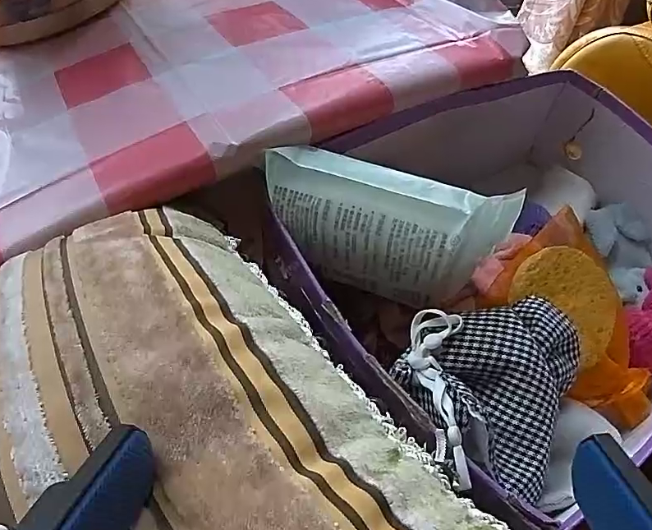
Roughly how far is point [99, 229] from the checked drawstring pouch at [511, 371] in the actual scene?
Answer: About 7.2 in
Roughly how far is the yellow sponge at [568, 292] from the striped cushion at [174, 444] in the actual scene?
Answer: About 9.7 in
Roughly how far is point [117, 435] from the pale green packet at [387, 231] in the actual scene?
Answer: About 6.4 in
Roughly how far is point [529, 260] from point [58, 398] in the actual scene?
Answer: About 9.9 in
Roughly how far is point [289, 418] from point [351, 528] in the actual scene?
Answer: About 1.2 in
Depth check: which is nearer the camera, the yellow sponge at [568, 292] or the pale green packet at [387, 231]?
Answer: The pale green packet
